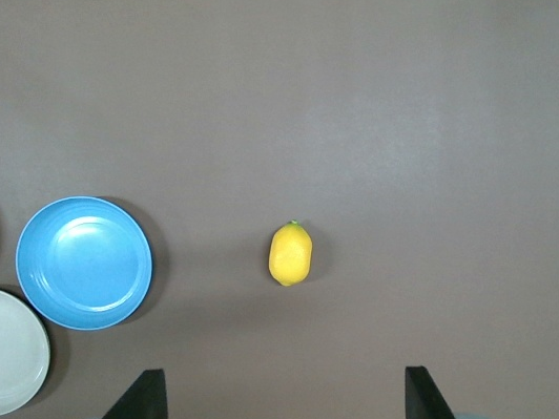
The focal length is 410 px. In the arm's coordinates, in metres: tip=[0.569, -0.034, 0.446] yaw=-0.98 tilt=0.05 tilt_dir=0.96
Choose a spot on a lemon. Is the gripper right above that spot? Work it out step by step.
Lemon: at (291, 244)
Where the gripper would land: (307, 248)
Gap right in the picture ≈ -0.022 m
Gap up in the picture ≈ 0.007 m
Picture right, in the arm's axes = (cos(yaw), sin(yaw)) = (cos(-0.98), sin(-0.98)) = (0.557, -0.830)
Picture up, in the arm's axes = (-sin(yaw), cos(yaw)) = (0.830, 0.557)
Move = gap right × picture right + gap up × picture up = -0.022 × (0.557, -0.830) + 0.007 × (0.830, 0.557) = (-0.006, 0.022) m
Target = tip + move = (0.569, -0.034) + (-0.006, 0.022) = (0.563, -0.012) m
Distance to move = √((-0.006)² + 0.022²) = 0.023 m
Lined up (within 0.02 m)? 0.023 ≥ 0.02, so no
